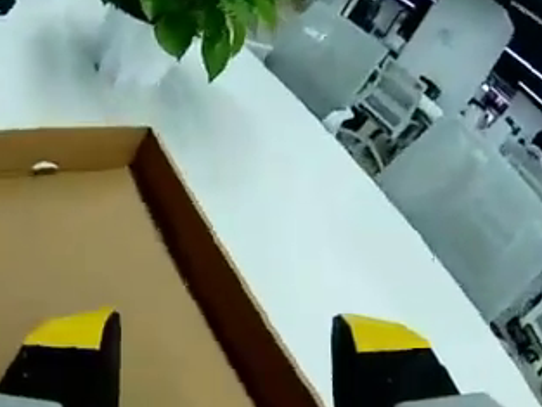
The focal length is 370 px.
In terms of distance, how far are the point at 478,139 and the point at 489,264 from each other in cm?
29.2

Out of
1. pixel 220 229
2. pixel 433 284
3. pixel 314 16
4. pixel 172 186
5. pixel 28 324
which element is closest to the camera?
pixel 28 324

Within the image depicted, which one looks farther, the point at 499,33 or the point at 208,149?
the point at 499,33

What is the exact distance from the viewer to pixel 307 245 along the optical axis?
530 millimetres

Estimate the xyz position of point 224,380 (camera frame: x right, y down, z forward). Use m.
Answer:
(-0.024, 0.106, 0.199)

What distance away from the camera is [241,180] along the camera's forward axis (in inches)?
21.91

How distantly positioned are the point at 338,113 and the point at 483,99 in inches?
170.92

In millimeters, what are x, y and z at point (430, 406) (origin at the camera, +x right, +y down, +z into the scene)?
(36, 44, 65)

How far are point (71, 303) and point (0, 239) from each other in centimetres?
6.2

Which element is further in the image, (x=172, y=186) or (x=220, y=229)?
(x=220, y=229)

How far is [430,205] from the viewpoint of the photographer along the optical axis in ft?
2.690

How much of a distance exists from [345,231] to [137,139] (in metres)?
0.432

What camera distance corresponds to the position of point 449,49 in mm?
4500

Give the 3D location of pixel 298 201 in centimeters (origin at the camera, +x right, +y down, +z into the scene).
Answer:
(4.6, -0.2, 60.4)

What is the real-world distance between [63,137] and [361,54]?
154.4 cm

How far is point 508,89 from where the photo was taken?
14.231ft

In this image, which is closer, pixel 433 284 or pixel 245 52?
pixel 433 284

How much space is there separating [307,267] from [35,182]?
0.360m

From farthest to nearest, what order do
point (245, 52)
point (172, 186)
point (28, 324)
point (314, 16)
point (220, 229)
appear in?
point (314, 16) > point (245, 52) > point (220, 229) > point (172, 186) > point (28, 324)

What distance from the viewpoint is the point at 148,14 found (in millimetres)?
398

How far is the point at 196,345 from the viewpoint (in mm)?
207

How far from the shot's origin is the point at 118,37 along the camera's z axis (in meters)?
0.497

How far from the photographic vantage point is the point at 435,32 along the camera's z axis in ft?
14.872
